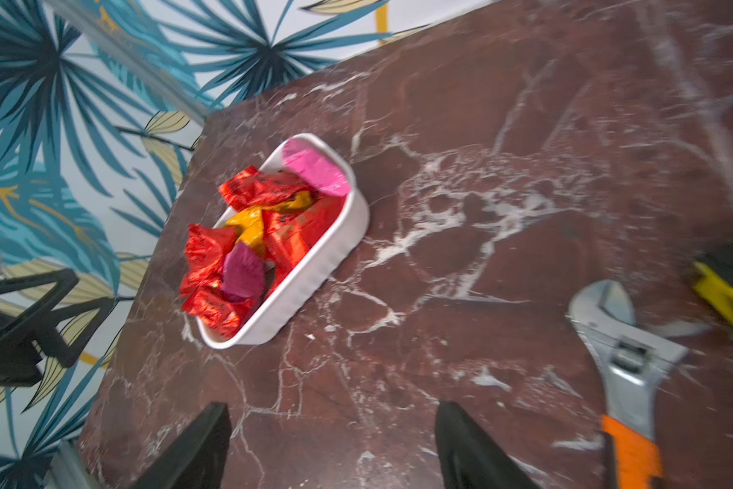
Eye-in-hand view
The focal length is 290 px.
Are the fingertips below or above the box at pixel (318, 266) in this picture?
below
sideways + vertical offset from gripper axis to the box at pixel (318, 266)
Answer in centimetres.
left: 1.4 cm, down: 6.1 cm
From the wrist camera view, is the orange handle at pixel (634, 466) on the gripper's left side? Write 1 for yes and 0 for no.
0
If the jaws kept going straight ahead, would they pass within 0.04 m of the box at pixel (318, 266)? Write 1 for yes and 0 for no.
0
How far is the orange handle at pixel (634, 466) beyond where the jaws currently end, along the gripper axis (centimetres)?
3.6 cm
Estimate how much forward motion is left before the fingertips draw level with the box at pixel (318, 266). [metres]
0.205 m
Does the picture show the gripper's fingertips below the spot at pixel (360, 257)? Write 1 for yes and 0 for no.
1
